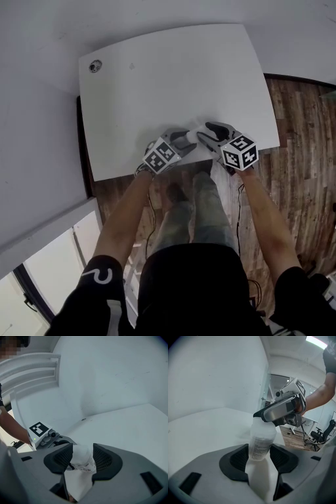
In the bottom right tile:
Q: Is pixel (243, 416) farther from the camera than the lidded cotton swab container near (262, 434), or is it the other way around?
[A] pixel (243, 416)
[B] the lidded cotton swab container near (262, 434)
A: [A] pixel (243, 416)
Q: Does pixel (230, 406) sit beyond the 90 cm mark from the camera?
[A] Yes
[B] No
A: [B] No
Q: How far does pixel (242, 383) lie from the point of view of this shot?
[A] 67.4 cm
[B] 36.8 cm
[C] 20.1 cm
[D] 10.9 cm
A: [A] 67.4 cm
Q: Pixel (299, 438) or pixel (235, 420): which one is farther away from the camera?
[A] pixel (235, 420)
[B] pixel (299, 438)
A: [B] pixel (299, 438)
